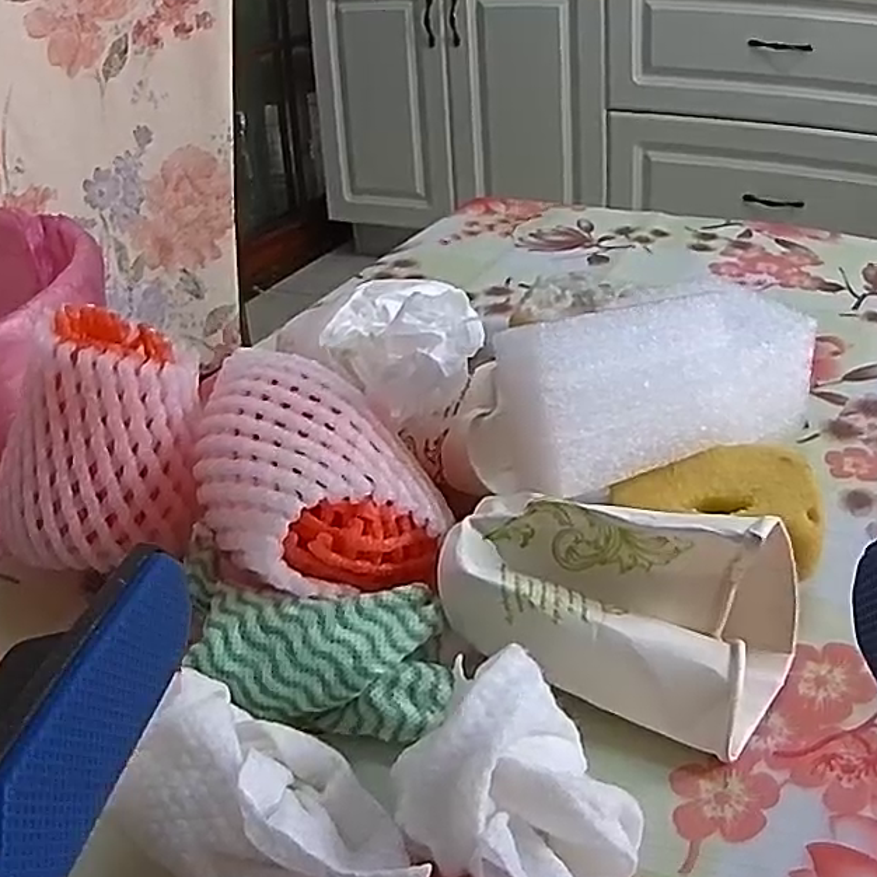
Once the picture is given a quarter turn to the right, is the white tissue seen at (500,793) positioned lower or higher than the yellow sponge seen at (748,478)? higher
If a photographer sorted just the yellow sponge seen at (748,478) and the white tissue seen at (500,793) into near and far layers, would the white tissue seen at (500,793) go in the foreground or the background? the foreground
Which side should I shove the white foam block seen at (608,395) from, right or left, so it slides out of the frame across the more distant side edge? right
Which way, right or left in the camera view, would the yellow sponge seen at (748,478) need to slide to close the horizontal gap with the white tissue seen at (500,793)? left
